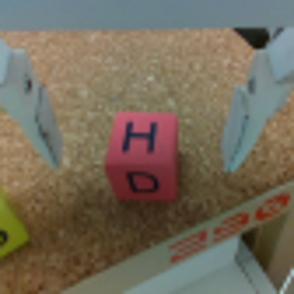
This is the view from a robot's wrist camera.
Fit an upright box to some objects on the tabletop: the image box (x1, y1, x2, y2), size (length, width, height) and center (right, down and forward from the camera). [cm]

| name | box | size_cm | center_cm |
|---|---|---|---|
| pink letter cube | [105, 112, 178, 200] | [3.6, 3.5, 3.6] | [0.0, 0.7, 20.5] |

